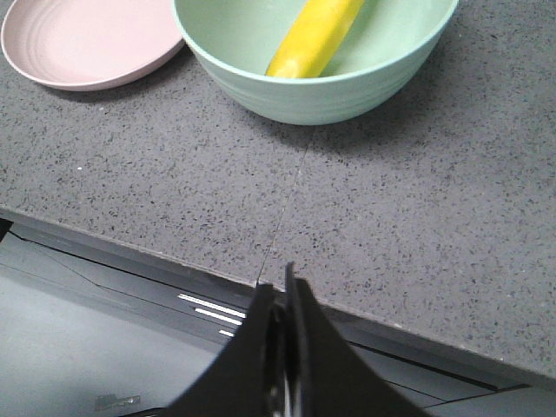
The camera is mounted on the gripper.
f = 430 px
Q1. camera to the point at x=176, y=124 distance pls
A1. ~36.9 centimetres

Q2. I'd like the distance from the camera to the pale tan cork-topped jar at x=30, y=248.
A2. pale tan cork-topped jar not visible

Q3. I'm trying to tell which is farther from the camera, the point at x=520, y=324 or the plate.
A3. the plate

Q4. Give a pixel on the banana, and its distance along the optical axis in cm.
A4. x=312, y=39, 32.5 centimetres

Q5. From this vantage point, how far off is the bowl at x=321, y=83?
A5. ~24.8 centimetres

